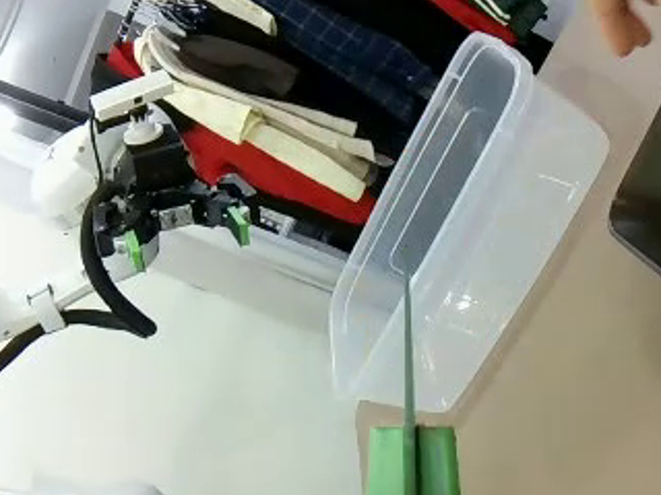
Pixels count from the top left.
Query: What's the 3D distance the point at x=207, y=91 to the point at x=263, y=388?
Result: 2.5 ft.
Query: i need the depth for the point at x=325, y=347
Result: 6.3 ft.
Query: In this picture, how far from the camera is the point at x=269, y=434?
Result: 6.4 ft.
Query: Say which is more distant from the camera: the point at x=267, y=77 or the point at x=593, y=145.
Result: The point at x=267, y=77.
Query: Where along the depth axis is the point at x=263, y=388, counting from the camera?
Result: 6.3 ft.
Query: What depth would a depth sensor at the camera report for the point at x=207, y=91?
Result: 5.8 ft.
